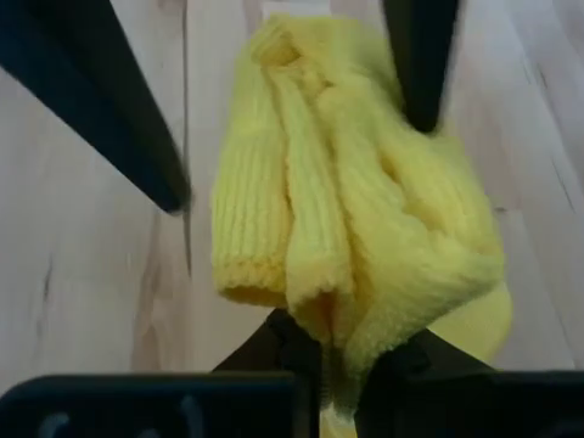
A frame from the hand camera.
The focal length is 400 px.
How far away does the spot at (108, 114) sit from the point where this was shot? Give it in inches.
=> roughly 2.8 in
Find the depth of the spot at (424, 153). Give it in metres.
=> roughly 0.070 m
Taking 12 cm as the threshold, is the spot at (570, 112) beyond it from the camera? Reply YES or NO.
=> YES
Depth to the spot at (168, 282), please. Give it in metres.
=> roughly 0.164 m
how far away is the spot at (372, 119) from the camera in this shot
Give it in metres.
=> roughly 0.079 m
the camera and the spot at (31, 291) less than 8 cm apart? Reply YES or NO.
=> NO
